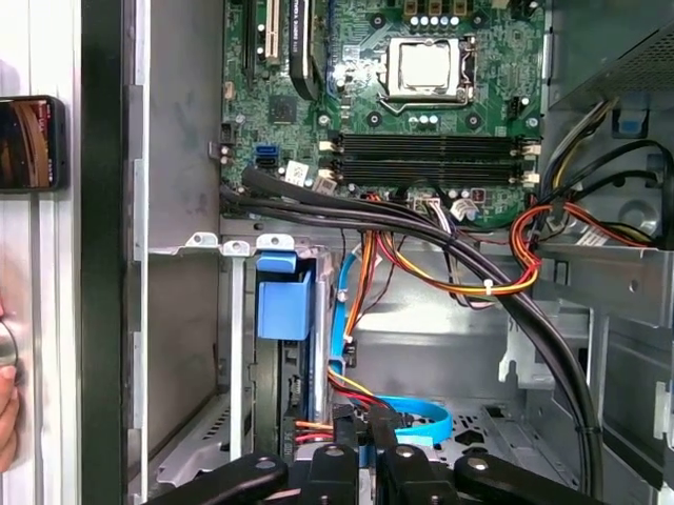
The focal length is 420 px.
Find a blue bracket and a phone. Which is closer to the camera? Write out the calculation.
Blue bracket: at (282, 305), depth ~ 18.8 cm
Phone: at (32, 142), depth ~ 34.4 cm
Compare the depths: 18.8 < 34.4
Answer: blue bracket
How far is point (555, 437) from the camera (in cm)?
27.2
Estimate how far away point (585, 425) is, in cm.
20.2
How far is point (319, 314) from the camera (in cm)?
19.9
